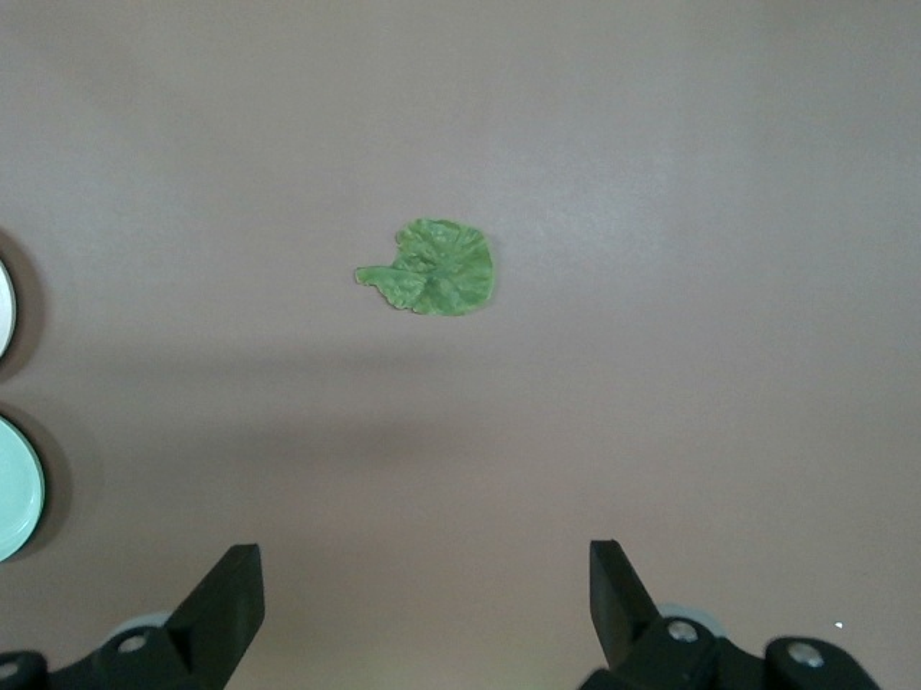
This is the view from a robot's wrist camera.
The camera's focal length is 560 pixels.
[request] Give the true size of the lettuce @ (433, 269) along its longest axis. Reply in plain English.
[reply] 14.7 centimetres or so.
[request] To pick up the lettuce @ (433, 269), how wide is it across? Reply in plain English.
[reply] Something like 10.1 centimetres.
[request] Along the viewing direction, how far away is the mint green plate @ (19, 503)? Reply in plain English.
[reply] 62.0 centimetres, roughly.
